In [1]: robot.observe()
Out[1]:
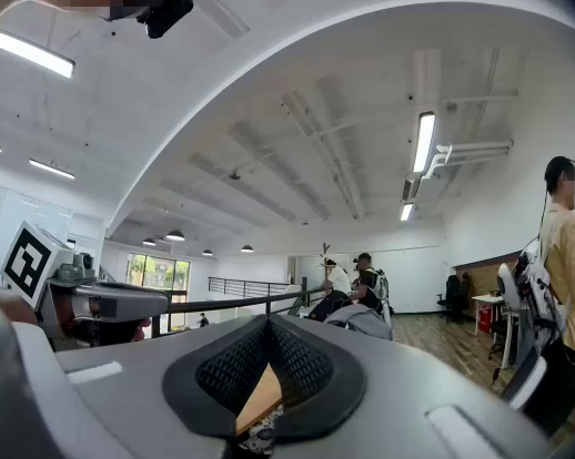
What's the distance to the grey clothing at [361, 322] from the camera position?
roughly 0.50 m
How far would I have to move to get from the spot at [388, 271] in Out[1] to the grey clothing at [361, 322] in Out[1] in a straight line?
roughly 5.91 m
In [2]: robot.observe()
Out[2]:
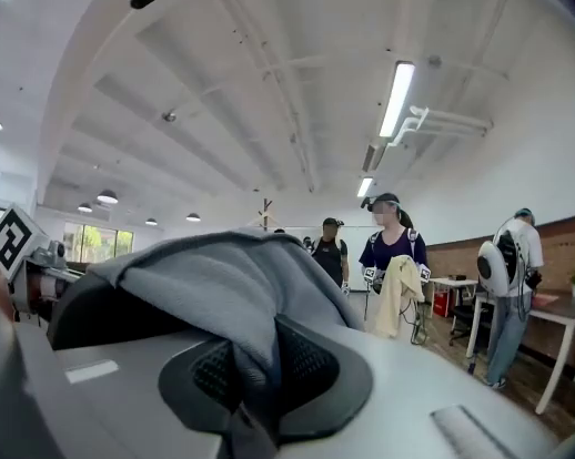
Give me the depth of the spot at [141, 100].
roughly 2.00 m
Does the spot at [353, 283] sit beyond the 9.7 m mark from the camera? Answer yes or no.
no
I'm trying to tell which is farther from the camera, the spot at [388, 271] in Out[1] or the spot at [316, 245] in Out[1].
the spot at [316, 245] in Out[1]
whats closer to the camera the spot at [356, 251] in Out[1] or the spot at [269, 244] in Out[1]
the spot at [356, 251] in Out[1]
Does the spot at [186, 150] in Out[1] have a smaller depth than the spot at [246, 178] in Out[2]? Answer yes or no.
yes
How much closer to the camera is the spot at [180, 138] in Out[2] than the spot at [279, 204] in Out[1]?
2.79 m
